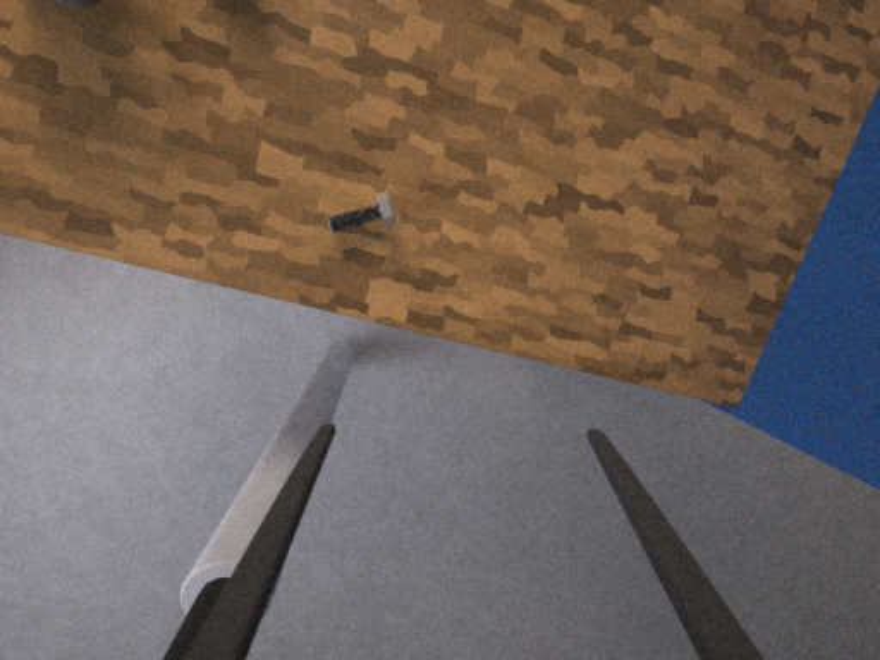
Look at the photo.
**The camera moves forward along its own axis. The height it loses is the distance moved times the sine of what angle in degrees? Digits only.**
76

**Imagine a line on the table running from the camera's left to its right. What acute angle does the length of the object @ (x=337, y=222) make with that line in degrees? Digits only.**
16

